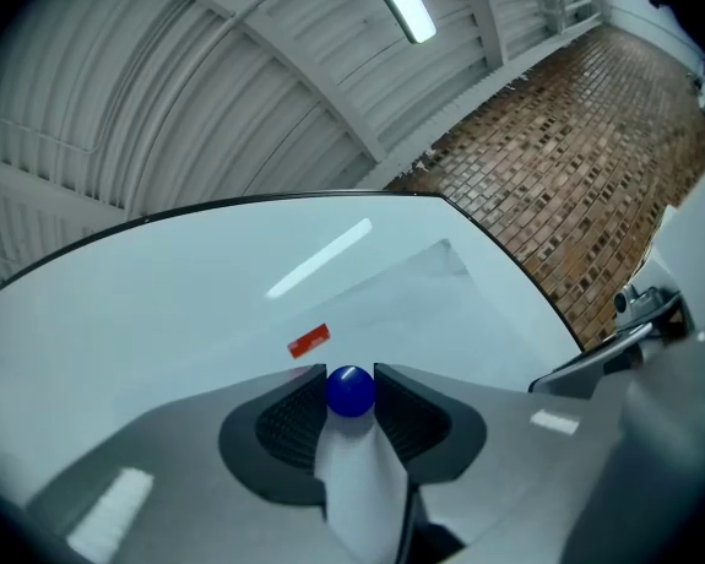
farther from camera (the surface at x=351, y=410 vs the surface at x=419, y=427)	the surface at x=351, y=410
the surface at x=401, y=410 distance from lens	3 inches
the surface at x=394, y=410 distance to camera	3 inches
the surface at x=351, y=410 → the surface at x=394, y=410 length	1 inch
